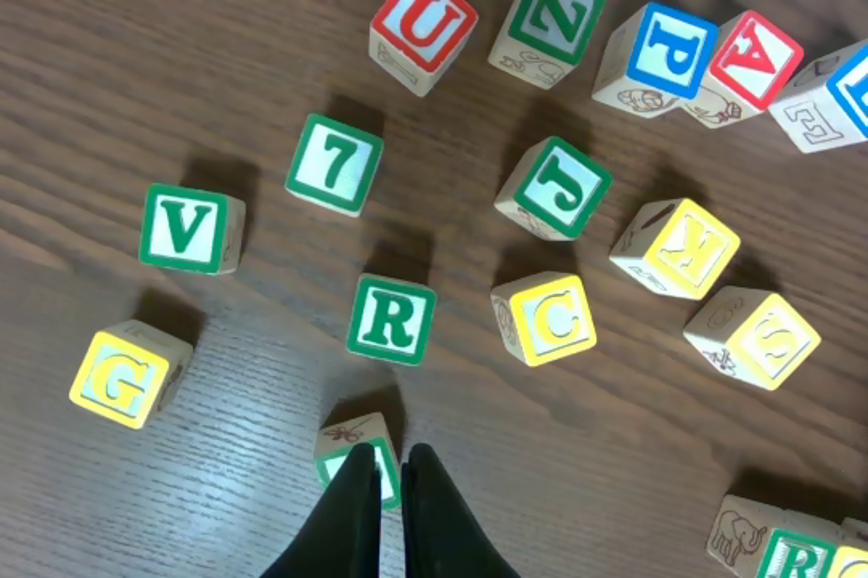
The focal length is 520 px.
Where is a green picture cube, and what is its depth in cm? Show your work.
Pixel: (192, 235)
Edges: (144, 223), (241, 238)
Span in pixels = √((241 − 144)² + (238 − 223)²) = 98 px
Real span ≈ 3.5 cm
Distance from the camera = focal length × real span / span in pixels = 520 × 3.5 / 98 = 18.6 cm
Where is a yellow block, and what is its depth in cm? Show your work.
Pixel: (555, 329)
Edges: (516, 330), (589, 310)
Span in pixels = √((589 − 516)² + (330 − 310)²) = 76 px
Real span ≈ 3.0 cm
Distance from the camera = focal length × real span / span in pixels = 520 × 3.0 / 76 = 20.5 cm
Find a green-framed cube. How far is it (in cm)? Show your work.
Pixel: (335, 167)
Edges: (321, 204), (348, 127)
Span in pixels = √((348 − 321)² + (204 − 127)²) = 82 px
Real span ≈ 3.0 cm
Distance from the camera = focal length × real span / span in pixels = 520 × 3.0 / 82 = 19.0 cm
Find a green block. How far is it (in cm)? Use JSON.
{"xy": [552, 29], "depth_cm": 19.3}
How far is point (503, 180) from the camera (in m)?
0.227
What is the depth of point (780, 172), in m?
0.233
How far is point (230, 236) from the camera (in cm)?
20.1
